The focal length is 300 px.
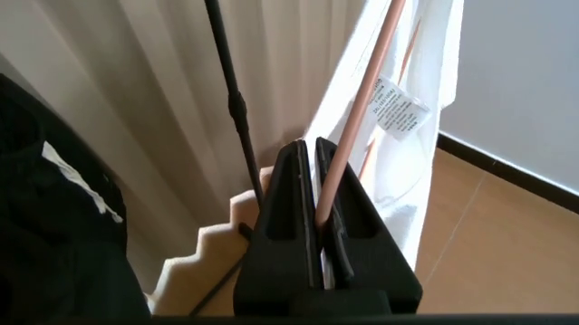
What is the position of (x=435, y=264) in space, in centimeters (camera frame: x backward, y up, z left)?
(-114.4, -39.9, -56.7)

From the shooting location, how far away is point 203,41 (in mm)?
757

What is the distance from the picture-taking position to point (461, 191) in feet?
4.40

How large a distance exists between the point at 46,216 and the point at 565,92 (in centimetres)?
143.2

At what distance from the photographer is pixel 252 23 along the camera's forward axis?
33.31 inches

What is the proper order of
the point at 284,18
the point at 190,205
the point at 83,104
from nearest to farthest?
the point at 83,104
the point at 284,18
the point at 190,205

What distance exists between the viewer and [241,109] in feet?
1.89

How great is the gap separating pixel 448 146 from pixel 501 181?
0.28 m

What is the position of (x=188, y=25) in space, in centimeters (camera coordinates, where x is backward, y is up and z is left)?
(-70.4, 33.0, 24.3)

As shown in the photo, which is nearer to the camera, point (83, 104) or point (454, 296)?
point (83, 104)

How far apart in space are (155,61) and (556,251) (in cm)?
153.0

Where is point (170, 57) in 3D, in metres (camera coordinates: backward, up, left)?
(-0.703, 0.253, 0.286)

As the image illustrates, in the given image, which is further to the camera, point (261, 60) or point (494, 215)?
point (494, 215)

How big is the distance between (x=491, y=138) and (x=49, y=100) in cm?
151.9

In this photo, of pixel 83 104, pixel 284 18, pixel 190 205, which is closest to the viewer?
pixel 83 104

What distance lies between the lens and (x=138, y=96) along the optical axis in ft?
2.28

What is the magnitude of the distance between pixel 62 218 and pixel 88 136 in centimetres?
32.6

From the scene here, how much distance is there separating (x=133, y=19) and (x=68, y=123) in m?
0.25

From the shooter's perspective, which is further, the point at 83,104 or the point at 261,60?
the point at 261,60

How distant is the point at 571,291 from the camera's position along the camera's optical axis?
104.8 centimetres

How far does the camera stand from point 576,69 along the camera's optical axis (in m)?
0.95

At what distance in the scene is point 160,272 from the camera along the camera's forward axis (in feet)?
3.71

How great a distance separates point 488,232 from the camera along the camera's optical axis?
3.991 ft
